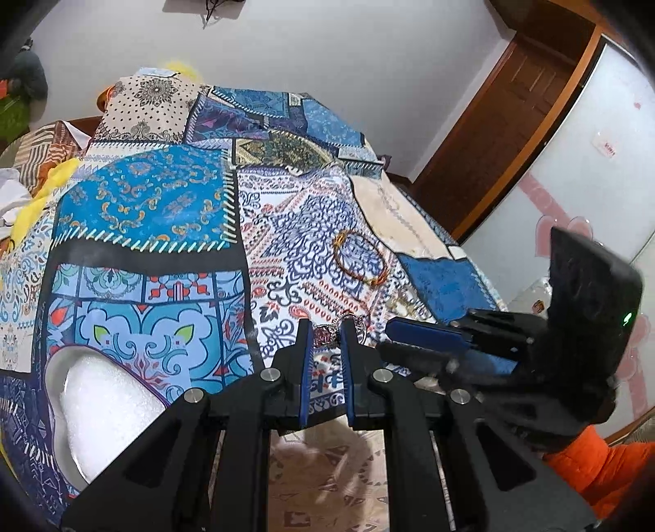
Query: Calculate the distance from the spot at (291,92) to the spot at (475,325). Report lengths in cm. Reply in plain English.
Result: From the spot at (291,92) to the spot at (475,325) it is 156.9 cm.
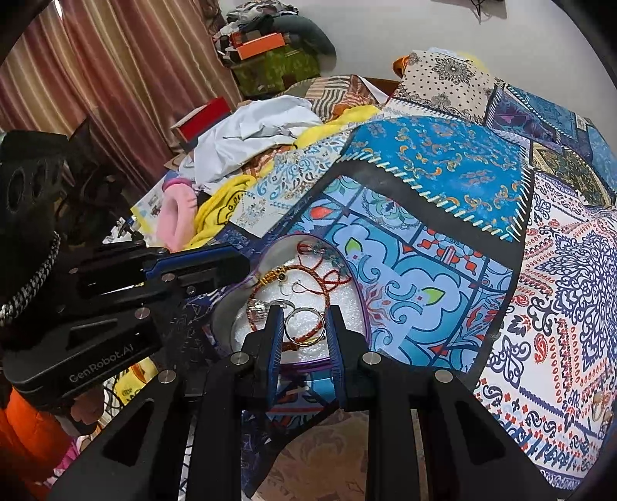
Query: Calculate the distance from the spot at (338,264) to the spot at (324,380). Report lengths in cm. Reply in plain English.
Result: From the spot at (338,264) to the spot at (324,380) it is 7.9 cm.
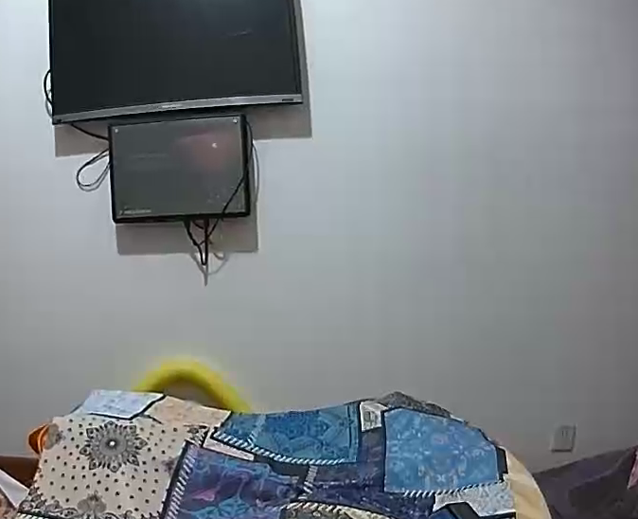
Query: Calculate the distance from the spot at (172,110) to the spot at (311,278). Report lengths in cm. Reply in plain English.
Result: From the spot at (172,110) to the spot at (311,278) it is 62.9 cm.
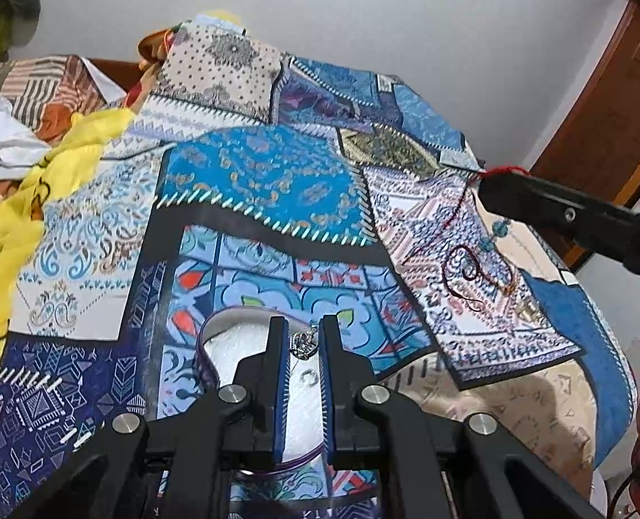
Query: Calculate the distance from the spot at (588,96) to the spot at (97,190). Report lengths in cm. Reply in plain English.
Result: From the spot at (588,96) to the spot at (97,190) it is 251.5 cm.
